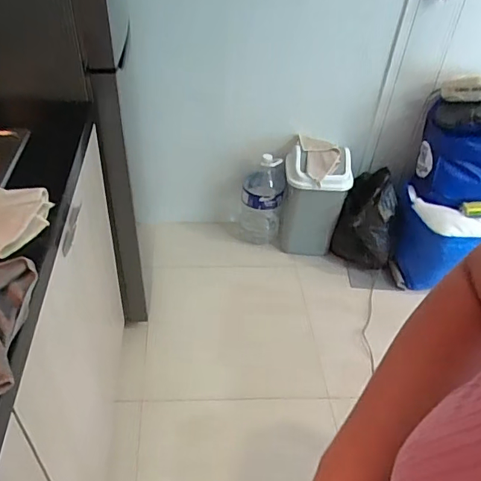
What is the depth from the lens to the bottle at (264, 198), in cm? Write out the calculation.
Opposite edges: (268, 153), (254, 244)
Physical span across the view: about 35.3 cm
Apparent span = sqrt((268 - 254)^2 + (244 - 153)^2) = 92 px
Focal length: about 470 px
Distance = focal length * physical span / apparent span = 470 * 35.3 / 92 = 180.3 cm
